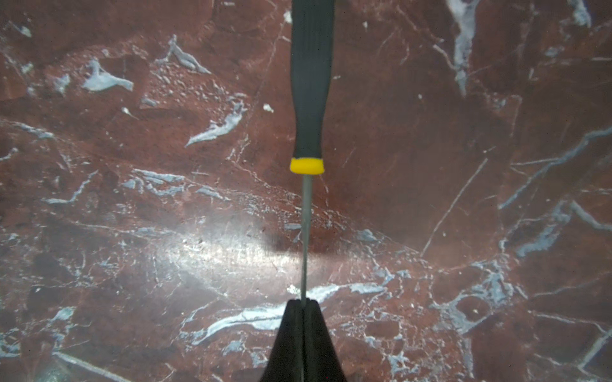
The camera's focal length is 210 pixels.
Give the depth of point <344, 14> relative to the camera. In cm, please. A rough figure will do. 10 centimetres
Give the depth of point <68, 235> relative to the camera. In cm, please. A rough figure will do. 13 centimetres
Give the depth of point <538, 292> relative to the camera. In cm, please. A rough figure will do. 13 centimetres
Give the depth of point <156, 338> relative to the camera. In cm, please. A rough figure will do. 14 centimetres
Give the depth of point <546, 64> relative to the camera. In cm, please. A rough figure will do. 11 centimetres
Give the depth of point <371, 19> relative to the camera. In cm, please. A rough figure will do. 10 centimetres
